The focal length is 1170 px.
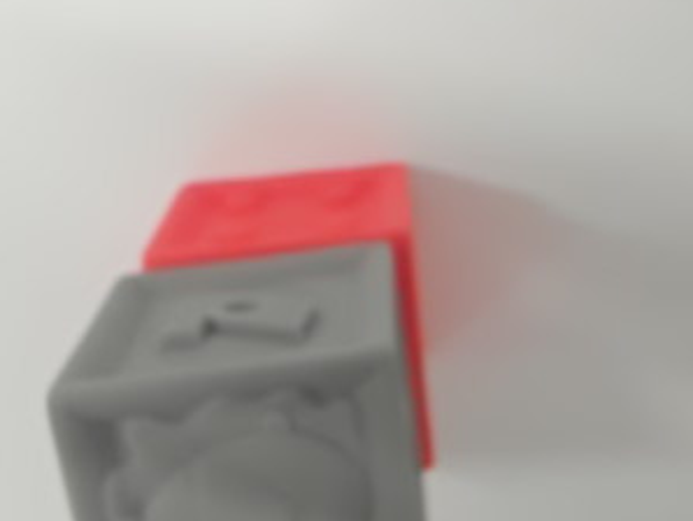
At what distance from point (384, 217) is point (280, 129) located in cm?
5.0

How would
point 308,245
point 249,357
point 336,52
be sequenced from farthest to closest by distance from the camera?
point 336,52
point 308,245
point 249,357

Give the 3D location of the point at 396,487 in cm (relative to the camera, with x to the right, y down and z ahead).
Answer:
(0.8, 3.6, 18.8)

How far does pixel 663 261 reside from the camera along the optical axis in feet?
0.934

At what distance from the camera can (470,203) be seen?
28.1cm

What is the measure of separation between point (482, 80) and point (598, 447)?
100 mm

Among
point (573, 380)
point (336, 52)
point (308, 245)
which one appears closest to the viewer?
point (308, 245)

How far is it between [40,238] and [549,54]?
5.08 inches

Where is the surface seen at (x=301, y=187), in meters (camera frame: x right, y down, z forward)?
(-0.010, -0.017, 0.268)

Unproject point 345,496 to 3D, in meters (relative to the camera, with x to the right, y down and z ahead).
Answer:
(0.000, 0.037, 0.188)

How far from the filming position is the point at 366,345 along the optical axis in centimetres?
18.5

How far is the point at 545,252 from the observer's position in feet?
0.935

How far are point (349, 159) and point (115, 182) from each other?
0.185 ft

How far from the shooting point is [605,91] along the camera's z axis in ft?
0.892

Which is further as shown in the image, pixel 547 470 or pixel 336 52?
pixel 547 470

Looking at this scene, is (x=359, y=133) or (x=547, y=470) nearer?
(x=359, y=133)

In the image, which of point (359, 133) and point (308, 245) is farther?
point (359, 133)

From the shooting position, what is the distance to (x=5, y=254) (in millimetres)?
288

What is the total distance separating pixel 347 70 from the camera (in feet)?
0.892

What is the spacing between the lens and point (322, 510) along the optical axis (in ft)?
0.618

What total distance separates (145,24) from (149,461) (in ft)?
0.392

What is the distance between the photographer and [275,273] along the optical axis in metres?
0.222
